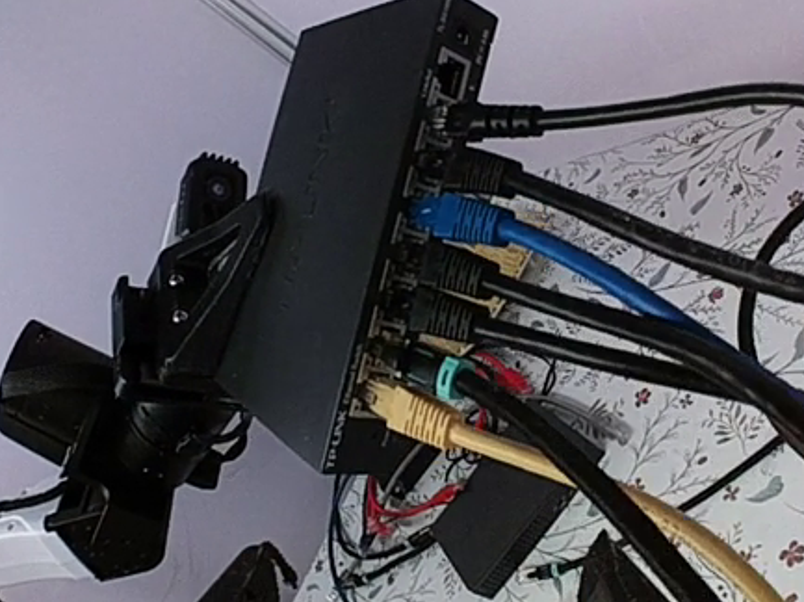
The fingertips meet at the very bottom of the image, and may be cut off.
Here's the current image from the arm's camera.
Does the ribbed black plug at x=476, y=170 appear on the right-hand side relative to the gripper?
=> yep
I'd like to know the vertical offset, gripper frame, from my fingers' line to the ribbed black plug at x=476, y=170. (in centimeters) Write numbers in words.
=> up three centimetres
How far is the ribbed black plug at x=476, y=170 in front of your fingers, counting only the direction they point in centimeters? Write numbers in words.
=> eleven centimetres
